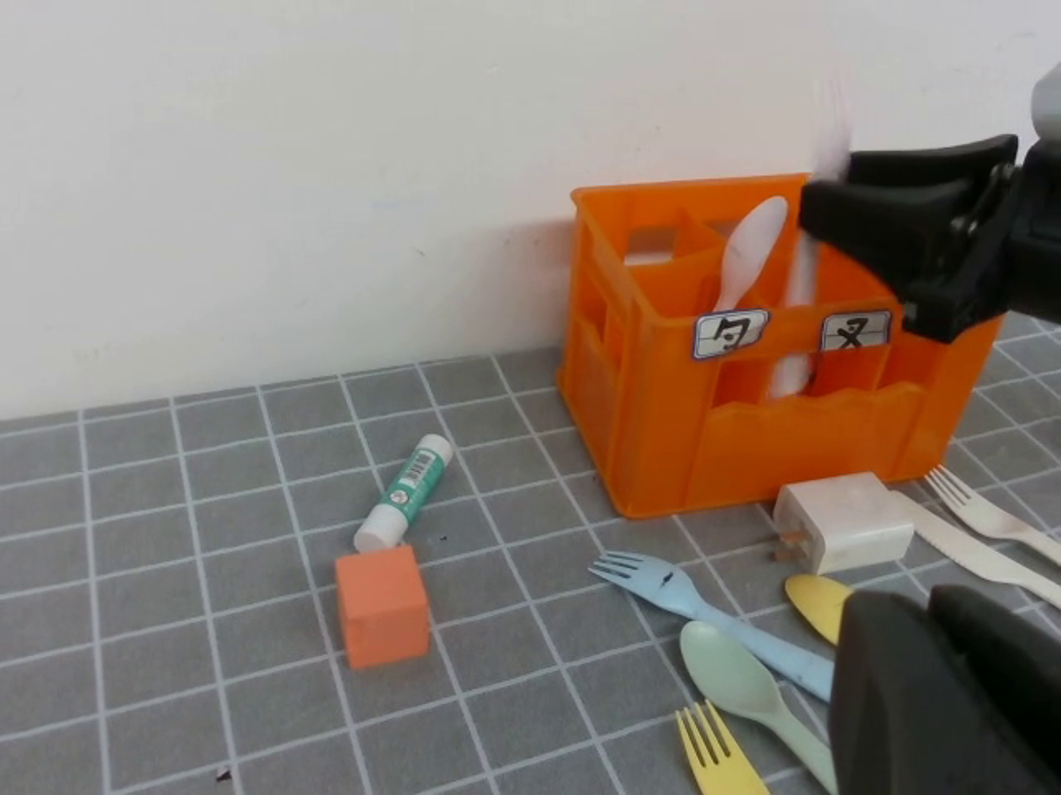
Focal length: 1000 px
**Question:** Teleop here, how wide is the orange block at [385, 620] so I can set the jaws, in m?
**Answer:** 0.038 m

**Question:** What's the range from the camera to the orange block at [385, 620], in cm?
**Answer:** 45.2 cm

